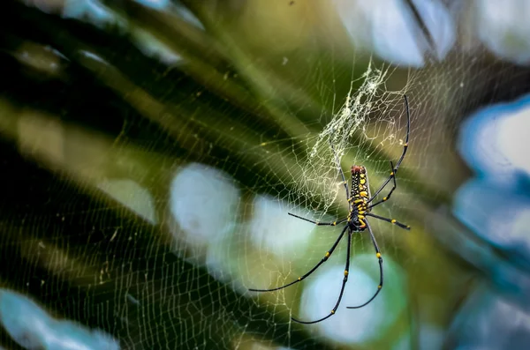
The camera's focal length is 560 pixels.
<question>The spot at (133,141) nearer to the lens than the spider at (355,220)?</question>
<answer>no</answer>
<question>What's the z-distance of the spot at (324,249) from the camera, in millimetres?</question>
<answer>Looks like 360 millimetres.</answer>
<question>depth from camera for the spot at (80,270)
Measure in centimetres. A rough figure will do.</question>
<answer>The spot at (80,270) sits about 45 centimetres away.</answer>
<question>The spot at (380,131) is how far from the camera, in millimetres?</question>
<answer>The spot at (380,131) sits about 308 millimetres away.</answer>
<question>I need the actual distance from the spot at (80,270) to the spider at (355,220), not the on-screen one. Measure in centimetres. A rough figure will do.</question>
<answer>Roughly 24 centimetres.</answer>
